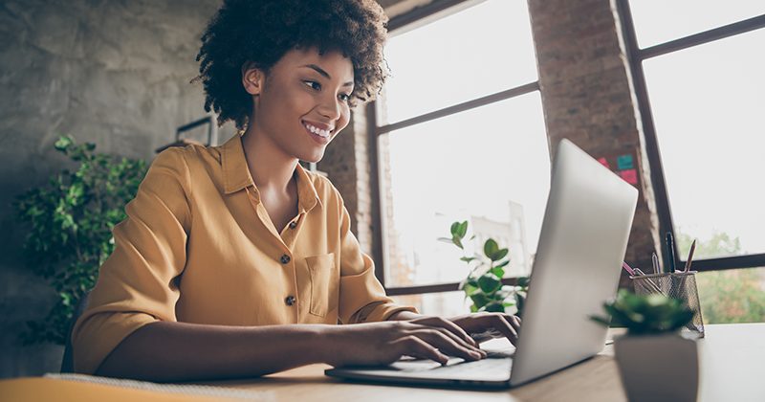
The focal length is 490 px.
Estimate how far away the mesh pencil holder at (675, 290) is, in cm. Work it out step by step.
Edge pixels: (633, 289), (698, 289)
Actual span across the line of sight ≈ 13.5 cm
Span in pixels = 698 − 633 = 65 px
Depth = focal length × actual span ÷ span in pixels = 490 × 13.5 ÷ 65 = 101.8 cm
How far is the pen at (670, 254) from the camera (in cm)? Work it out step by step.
Edge pixels: (668, 231), (672, 272)
Actual span across the line of sight ≈ 9.0 cm
Span in pixels = √((672 − 668)² + (272 − 231)²) = 41 px
Depth = focal length × actual span ÷ span in pixels = 490 × 9.0 ÷ 41 = 107.6 cm
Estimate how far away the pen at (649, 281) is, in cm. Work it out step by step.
Edge pixels: (634, 268), (661, 294)
Actual span across the line of sight ≈ 8.0 cm
Span in pixels = √((661 − 634)² + (294 − 268)²) = 37 px
Depth = focal length × actual span ÷ span in pixels = 490 × 8.0 ÷ 37 = 105.9 cm
